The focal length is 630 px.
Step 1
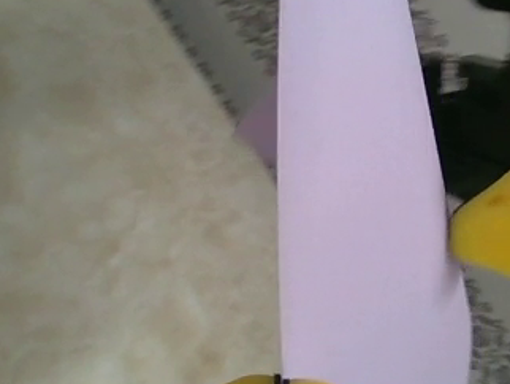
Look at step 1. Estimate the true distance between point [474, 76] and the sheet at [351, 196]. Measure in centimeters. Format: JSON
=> {"result_cm": 16.6}
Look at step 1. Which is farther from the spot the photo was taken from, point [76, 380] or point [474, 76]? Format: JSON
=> {"result": "point [76, 380]"}
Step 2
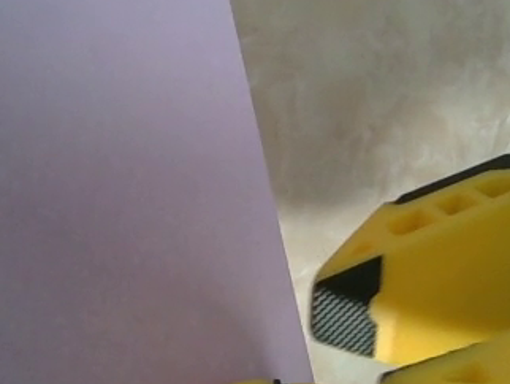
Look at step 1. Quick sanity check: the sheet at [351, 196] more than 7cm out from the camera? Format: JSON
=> {"result": true}
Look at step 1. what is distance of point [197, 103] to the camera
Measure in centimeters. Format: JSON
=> {"result_cm": 68.9}
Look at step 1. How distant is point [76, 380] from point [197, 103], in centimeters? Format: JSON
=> {"result_cm": 37.2}
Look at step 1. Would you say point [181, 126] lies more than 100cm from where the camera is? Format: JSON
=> {"result": false}
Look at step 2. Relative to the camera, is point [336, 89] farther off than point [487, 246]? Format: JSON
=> {"result": true}
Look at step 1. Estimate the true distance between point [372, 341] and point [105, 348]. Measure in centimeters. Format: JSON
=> {"result_cm": 31.2}
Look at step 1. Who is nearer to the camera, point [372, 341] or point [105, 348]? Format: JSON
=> {"result": "point [372, 341]"}
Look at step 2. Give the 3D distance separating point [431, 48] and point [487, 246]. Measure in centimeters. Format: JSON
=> {"result_cm": 13.6}
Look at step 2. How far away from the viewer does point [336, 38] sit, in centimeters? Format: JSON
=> {"result_cm": 20.6}
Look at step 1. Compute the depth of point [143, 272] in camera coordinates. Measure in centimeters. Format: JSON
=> {"result_cm": 48.4}
